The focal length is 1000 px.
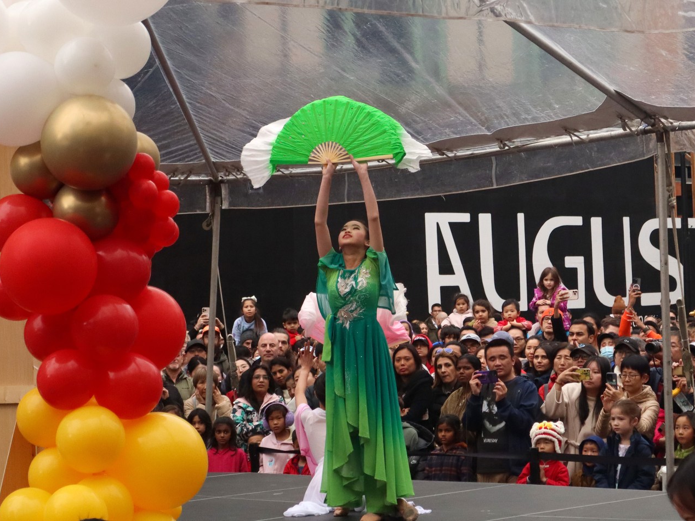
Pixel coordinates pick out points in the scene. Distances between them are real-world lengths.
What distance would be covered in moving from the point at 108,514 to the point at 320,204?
2.23 m

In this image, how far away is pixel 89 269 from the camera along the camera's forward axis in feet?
10.2

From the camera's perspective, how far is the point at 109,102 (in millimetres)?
3188

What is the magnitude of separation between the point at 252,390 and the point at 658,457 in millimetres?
3293

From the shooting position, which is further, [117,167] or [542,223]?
[542,223]

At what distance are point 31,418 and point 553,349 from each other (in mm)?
5231

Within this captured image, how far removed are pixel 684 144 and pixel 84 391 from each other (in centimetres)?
401

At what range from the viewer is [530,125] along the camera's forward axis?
6.61 m

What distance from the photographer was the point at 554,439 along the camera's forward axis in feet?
21.2

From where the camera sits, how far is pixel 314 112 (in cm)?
532

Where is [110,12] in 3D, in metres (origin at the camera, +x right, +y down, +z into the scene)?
(-0.75, -0.79, 3.20)

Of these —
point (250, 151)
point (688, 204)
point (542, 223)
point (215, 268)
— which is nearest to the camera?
point (250, 151)

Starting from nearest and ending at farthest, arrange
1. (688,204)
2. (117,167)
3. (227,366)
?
(117,167)
(227,366)
(688,204)

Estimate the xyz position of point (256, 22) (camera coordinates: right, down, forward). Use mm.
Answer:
(-535, -1406, 5928)

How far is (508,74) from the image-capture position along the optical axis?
6.23 meters

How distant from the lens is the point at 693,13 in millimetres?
4081

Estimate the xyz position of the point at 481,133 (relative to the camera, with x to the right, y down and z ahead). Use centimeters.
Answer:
(93, -88, 695)

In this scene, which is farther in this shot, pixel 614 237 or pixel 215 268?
pixel 614 237

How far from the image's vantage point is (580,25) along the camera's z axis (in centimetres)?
408

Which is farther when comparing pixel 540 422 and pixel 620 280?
pixel 620 280

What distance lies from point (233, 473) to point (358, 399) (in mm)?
2725

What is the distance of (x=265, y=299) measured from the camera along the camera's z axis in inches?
573

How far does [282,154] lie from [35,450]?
239 centimetres
